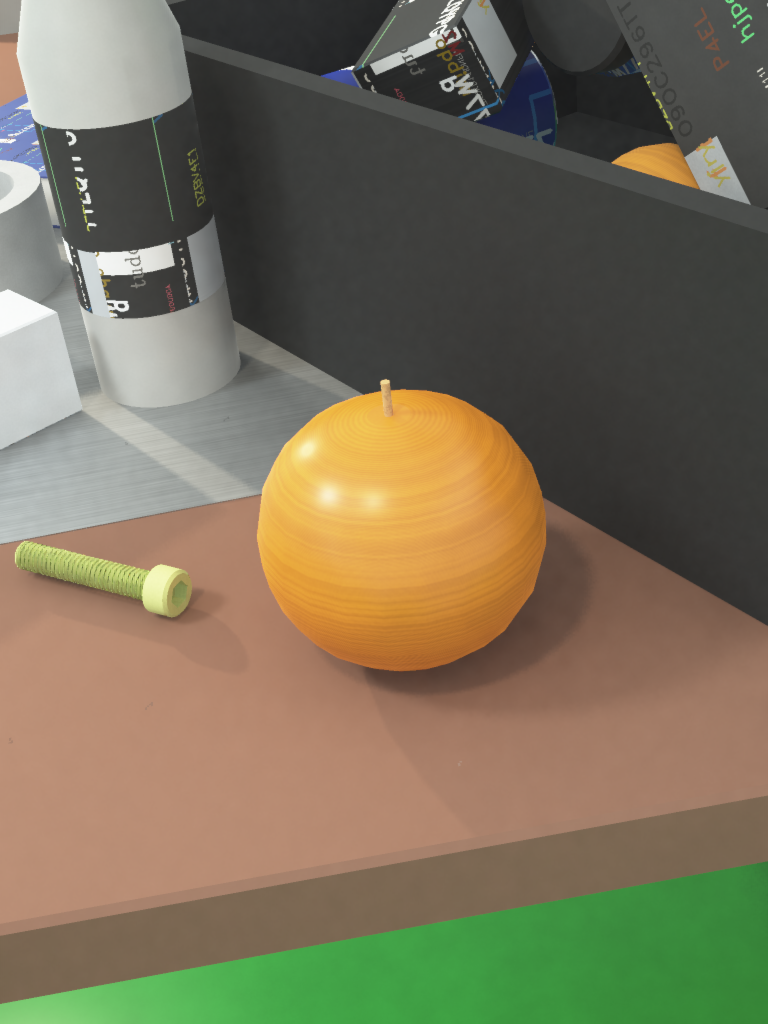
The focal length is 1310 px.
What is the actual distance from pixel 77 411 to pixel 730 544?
277 mm

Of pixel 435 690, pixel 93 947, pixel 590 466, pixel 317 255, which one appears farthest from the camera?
pixel 317 255

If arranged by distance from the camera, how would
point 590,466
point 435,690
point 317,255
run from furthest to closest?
point 317,255 → point 590,466 → point 435,690

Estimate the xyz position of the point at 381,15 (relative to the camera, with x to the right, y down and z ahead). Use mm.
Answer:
(-1, -252, 667)

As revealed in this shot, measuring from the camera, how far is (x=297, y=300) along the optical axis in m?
0.54

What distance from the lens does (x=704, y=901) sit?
119.8 centimetres

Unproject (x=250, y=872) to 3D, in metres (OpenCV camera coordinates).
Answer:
(-0.034, 0.090, 0.330)

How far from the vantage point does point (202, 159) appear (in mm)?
505

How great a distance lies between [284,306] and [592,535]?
0.609ft

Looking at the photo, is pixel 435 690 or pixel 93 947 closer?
pixel 93 947

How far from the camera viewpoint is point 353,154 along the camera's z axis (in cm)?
46.0

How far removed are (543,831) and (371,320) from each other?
229 millimetres

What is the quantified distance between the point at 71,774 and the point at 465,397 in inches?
7.53

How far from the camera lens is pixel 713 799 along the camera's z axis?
0.34m

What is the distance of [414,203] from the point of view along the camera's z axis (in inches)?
17.41

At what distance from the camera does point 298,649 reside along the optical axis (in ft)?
1.31

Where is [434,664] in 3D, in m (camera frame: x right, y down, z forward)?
(0.014, 0.042, 0.365)

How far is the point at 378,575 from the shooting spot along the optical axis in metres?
0.34

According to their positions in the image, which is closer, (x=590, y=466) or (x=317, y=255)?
(x=590, y=466)

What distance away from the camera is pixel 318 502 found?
34.7 centimetres

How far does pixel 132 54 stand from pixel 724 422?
246 mm

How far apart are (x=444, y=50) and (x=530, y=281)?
0.462 feet
